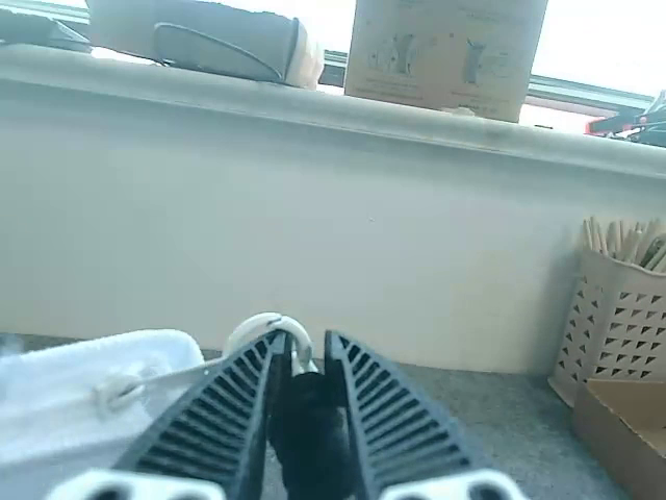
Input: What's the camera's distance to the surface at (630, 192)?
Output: 0.533 m
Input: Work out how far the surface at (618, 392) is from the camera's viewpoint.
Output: 0.479 m
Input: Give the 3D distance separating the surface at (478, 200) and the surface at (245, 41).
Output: 0.292 m
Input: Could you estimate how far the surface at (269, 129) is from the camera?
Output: 0.450 m
